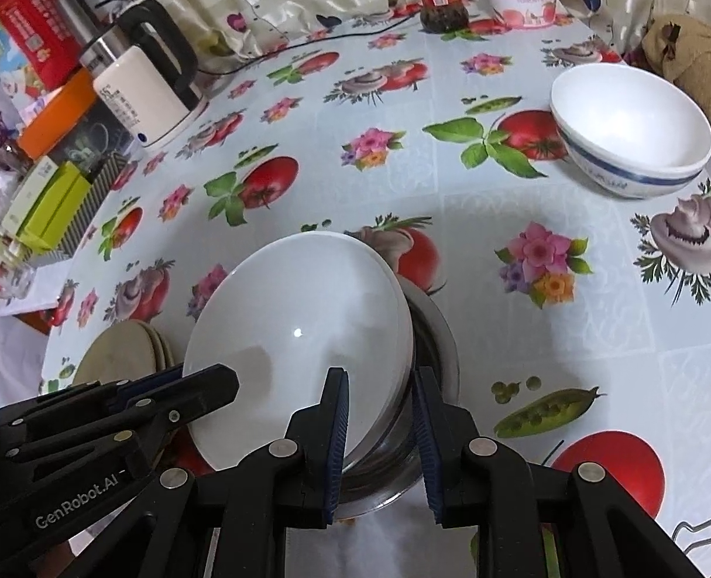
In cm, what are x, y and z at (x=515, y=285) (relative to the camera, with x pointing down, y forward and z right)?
(-0.2, 19.2, 9.2)

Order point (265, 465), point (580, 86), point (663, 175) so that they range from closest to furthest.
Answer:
point (265, 465), point (663, 175), point (580, 86)

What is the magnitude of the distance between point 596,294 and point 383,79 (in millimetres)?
319

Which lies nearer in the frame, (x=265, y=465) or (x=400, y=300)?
(x=265, y=465)

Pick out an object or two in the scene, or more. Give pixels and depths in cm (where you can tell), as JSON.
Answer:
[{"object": "shiny steel bowl", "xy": [433, 350], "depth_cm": 15.1}, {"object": "blue band", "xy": [634, 177]}]

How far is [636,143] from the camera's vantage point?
0.605 ft

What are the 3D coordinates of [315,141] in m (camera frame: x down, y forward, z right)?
(-0.145, 0.333, -0.040)

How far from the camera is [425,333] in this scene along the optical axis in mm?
155

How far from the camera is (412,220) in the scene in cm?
24.2

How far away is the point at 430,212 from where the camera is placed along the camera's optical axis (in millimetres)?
239

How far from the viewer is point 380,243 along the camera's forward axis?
242 mm

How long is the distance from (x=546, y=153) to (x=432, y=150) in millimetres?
91

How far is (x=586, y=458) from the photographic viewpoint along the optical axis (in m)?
0.135

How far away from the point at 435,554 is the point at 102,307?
0.416 m

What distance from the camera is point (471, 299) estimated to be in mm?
199

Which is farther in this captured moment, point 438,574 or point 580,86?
point 580,86

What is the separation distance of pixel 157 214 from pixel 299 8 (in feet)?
1.368

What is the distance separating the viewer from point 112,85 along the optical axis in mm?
399
